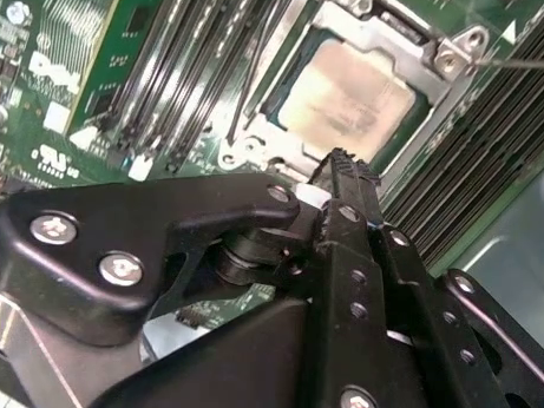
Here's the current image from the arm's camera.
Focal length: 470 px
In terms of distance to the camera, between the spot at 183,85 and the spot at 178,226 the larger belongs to the spot at 183,85.
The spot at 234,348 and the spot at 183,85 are 13.7 cm apart.
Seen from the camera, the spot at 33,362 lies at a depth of 6.8 cm.
